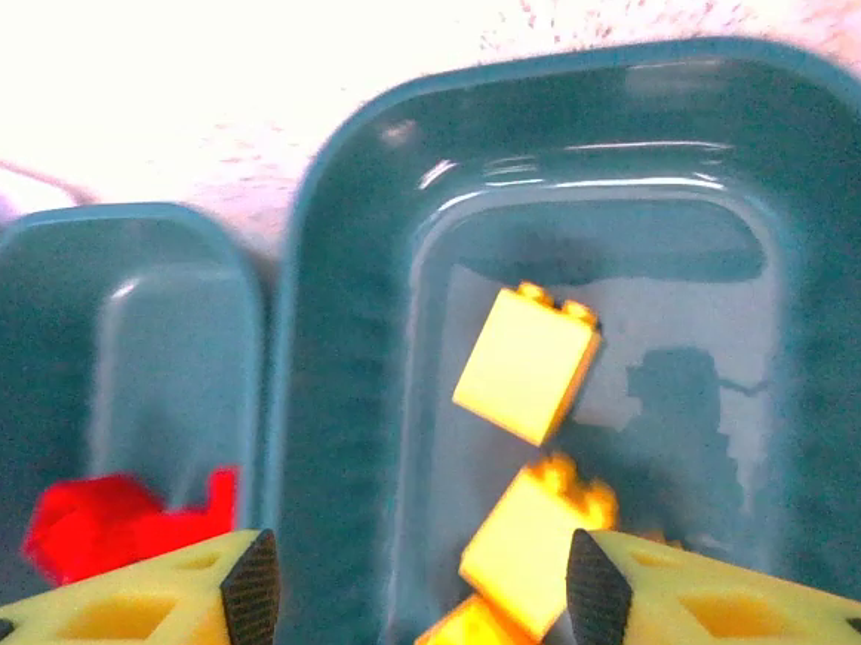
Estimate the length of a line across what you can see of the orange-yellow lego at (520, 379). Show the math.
Physical span ~ 4.1 cm
Endpoints: (499, 425), (554, 307)
Span in pixels = sqrt((554 - 499)**2 + (425 - 307)**2) = 130 px
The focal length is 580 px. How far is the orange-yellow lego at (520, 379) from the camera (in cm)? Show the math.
Distance from the camera = focal length * physical span / span in pixels = 580 * 4.1 / 130 = 18.3 cm
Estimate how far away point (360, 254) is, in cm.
20.7
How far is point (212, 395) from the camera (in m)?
0.272
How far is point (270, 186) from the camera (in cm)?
26.9
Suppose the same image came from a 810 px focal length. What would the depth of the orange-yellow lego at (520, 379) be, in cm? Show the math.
Distance from the camera = focal length * physical span / span in pixels = 810 * 4.1 / 130 = 25.5 cm
